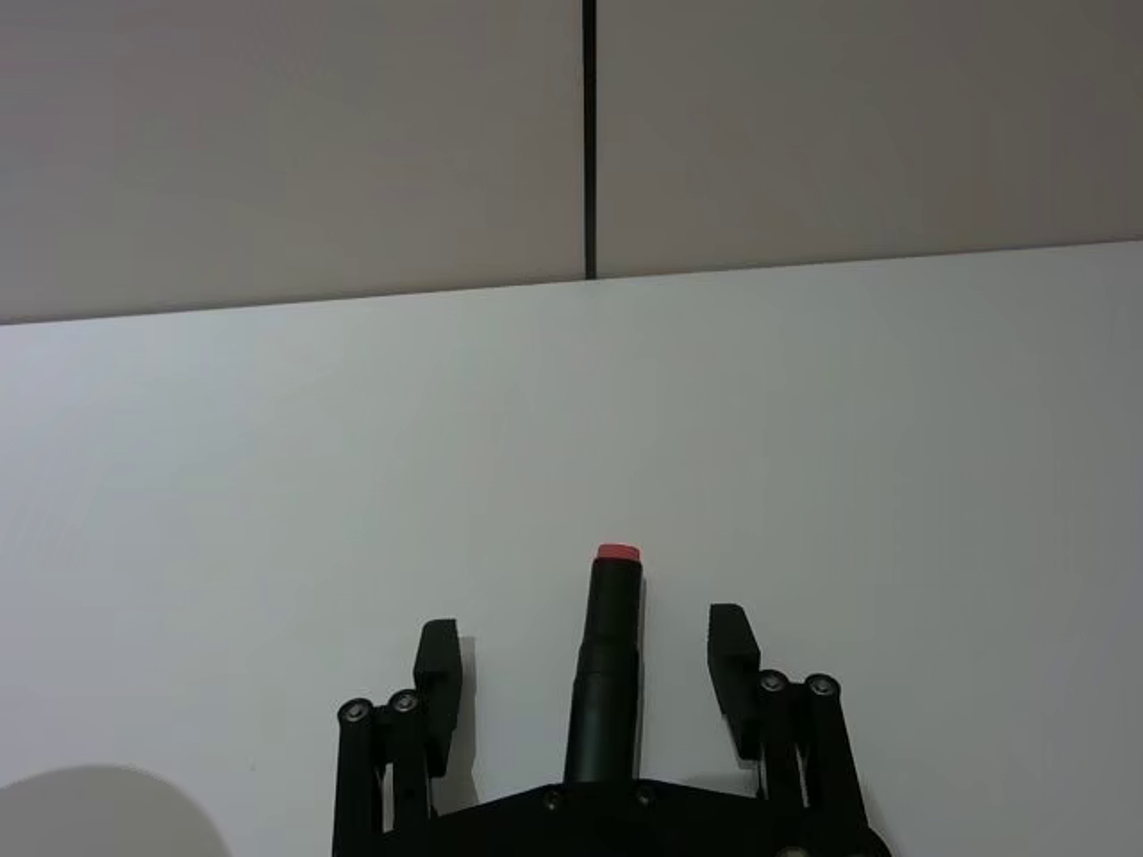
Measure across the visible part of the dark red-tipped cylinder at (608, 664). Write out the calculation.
True size: about 1.5 cm
Edge pixels: (579, 661), (640, 668)
Size in the image = sqrt((640 - 579)^2 + (668 - 661)^2) = 61 px
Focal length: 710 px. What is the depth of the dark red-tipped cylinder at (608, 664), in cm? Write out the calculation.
Distance from the camera = focal length * true size / size in the image = 710 * 1.5 / 61 = 17.5 cm
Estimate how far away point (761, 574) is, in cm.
20.2
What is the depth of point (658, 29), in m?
0.214
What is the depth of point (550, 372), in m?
0.254
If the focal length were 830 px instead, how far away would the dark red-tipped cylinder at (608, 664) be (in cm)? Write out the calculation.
Distance from the camera = focal length * true size / size in the image = 830 * 1.5 / 61 = 20.4 cm
